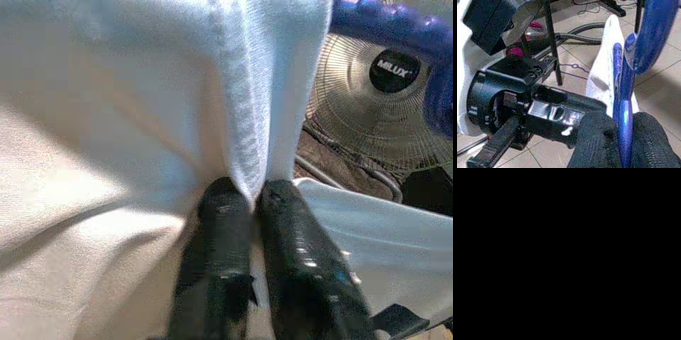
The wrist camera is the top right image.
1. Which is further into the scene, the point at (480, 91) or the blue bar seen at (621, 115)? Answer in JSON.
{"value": "point at (480, 91)"}
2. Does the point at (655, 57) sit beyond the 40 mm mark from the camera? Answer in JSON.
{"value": true}
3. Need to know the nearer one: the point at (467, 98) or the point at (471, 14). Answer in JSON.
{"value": "point at (471, 14)"}
